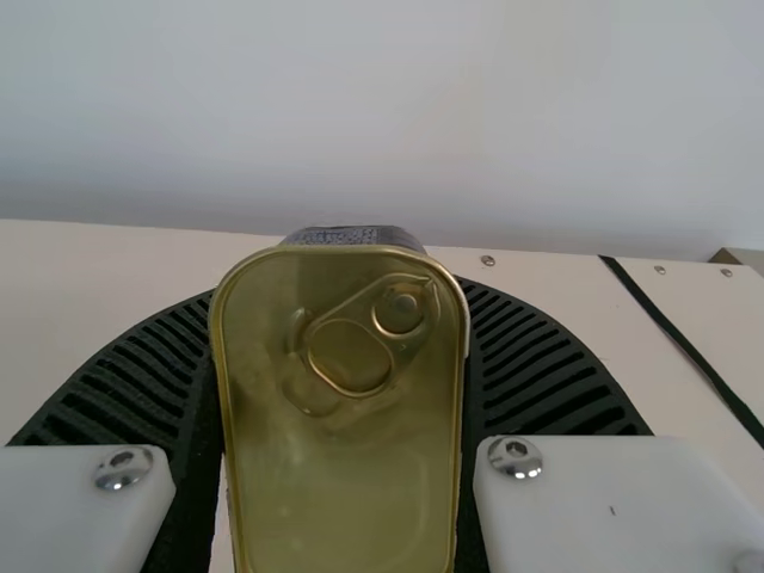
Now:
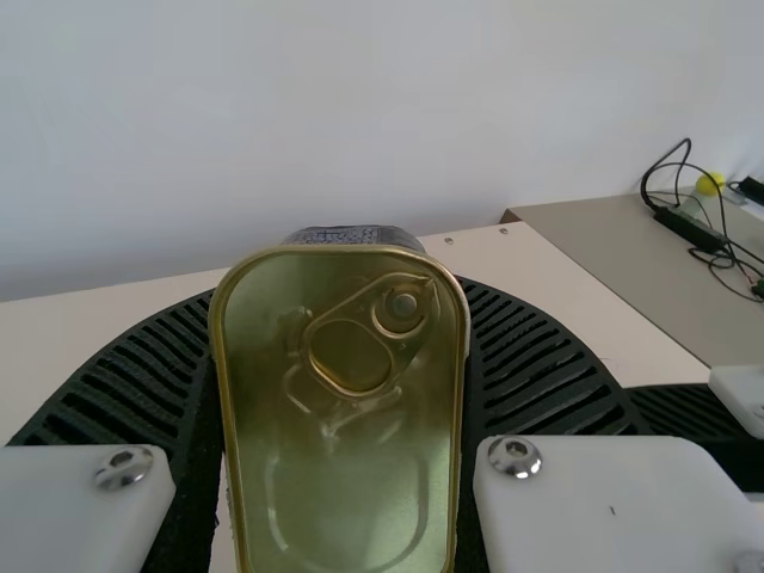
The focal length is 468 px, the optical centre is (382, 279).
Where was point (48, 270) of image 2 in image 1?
[216, 208]
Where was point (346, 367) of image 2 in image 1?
moved
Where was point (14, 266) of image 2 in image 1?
[185, 196]
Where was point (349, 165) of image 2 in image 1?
[565, 151]
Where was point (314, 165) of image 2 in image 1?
[526, 143]
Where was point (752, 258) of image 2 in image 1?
out of view
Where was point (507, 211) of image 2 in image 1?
[724, 250]
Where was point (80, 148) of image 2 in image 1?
[283, 69]
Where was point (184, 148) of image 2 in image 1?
[391, 91]
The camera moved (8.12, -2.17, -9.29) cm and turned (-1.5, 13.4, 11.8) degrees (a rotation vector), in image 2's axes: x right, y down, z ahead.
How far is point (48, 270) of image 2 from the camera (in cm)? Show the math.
Same point in image 1: (216, 208)
Lens distortion: small
Corrected for the turn = (216, 208) rotated by (1.5, -13.4, -11.8) degrees = (64, 238)
Shift in y = 238 - 270 = -32 px
Pixels from centre = 238 - 279 = -41 px
Depth = (focal length × move down - pixels from centre × move ahead) / shift = (468 × (-2.17) - (-41) × (-9.29)) / (-32) = (-1015.56 - 380.89) / (-32) = -1396.45 / (-32) = 43.6 cm
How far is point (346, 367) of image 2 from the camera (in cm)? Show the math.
Same point in image 1: it moved, so can't triangulate
Depth ≈ 10.4 cm
